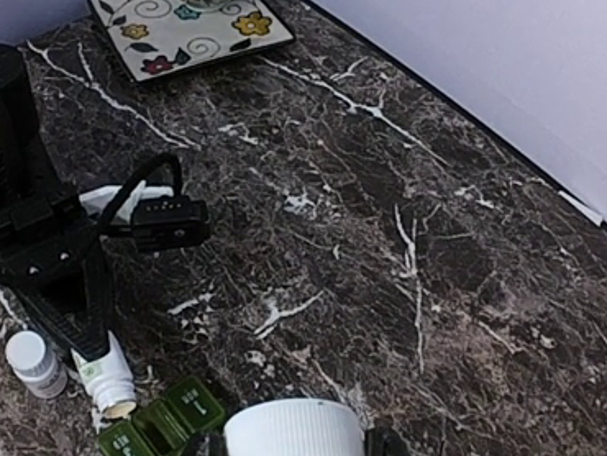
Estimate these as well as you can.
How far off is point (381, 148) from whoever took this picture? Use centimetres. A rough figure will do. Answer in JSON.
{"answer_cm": 58}
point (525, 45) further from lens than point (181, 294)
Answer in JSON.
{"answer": true}
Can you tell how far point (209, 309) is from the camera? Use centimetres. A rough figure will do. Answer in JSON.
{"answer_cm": 45}
